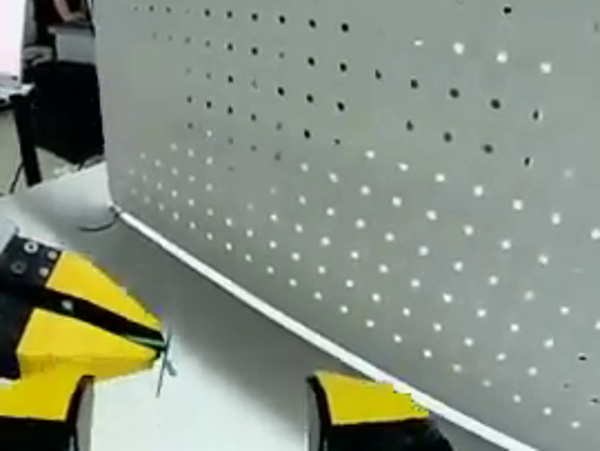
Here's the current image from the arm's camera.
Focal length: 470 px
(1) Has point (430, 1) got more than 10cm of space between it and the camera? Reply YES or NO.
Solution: YES
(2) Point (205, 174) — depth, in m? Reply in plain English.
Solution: The camera sees point (205, 174) at a depth of 0.417m.
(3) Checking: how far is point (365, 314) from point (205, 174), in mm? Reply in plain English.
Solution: The estimated distance from point (205, 174) to point (365, 314) is 188mm.
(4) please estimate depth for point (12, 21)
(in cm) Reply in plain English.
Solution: The estimated depth of point (12, 21) from the camera is 60.6cm.
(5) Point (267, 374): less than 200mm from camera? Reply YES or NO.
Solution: NO
